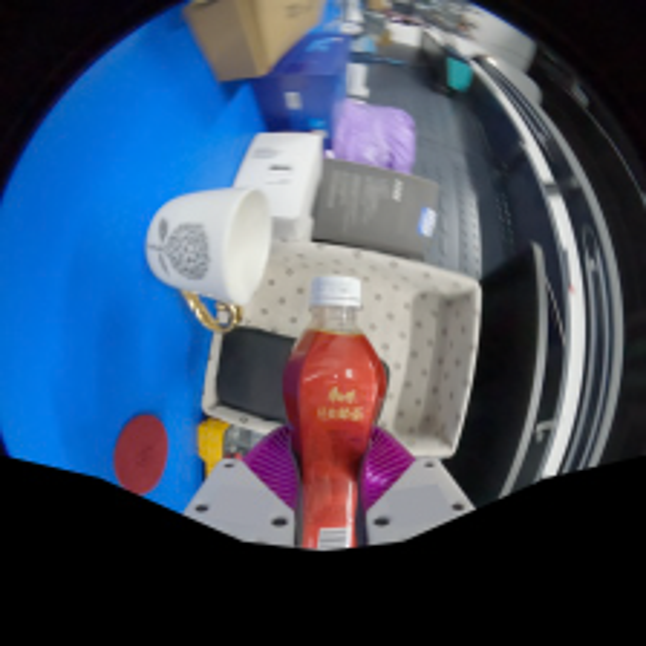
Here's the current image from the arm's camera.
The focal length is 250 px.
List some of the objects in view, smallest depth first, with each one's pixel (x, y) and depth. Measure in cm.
1. white mug: [214, 243], 13.2 cm
2. red round coaster: [139, 454], 15.7 cm
3. white box: [286, 168], 27.1 cm
4. yellow plastic object: [211, 434], 28.0 cm
5. dark gray box: [361, 206], 36.3 cm
6. purple plastic bag: [382, 136], 36.5 cm
7. white box: [425, 321], 38.6 cm

